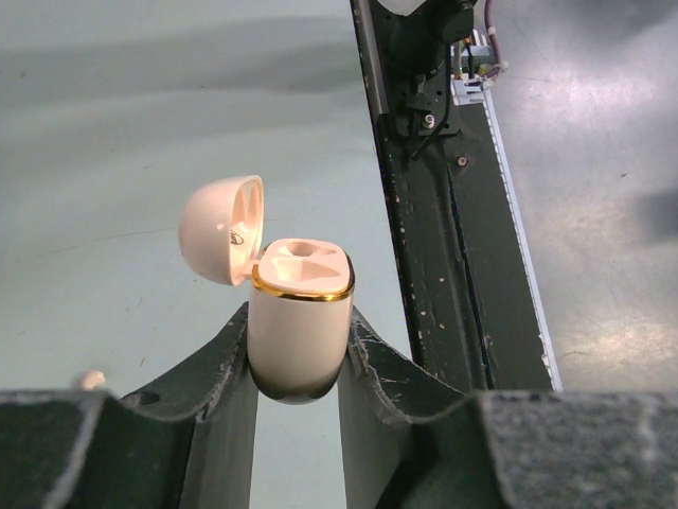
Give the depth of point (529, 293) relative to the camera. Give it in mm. 460 mm
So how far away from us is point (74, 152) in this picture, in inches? 16.9 in
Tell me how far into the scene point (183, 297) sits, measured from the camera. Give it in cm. 41.0 cm
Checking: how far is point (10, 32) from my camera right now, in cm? 45.0 cm
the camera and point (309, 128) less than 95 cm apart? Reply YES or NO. YES
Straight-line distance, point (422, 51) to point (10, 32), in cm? 42.8 cm
